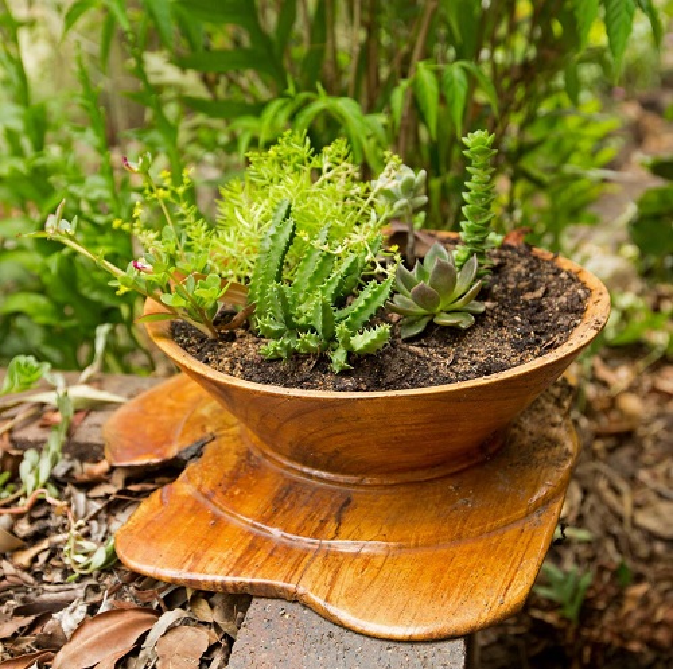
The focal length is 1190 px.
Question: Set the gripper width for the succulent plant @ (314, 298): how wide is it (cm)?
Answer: 8.4 cm, roughly.

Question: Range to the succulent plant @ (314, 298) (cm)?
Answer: It's roughly 64.6 cm from the lens.

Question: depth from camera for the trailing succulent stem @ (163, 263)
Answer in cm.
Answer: About 65.0 cm from the camera.

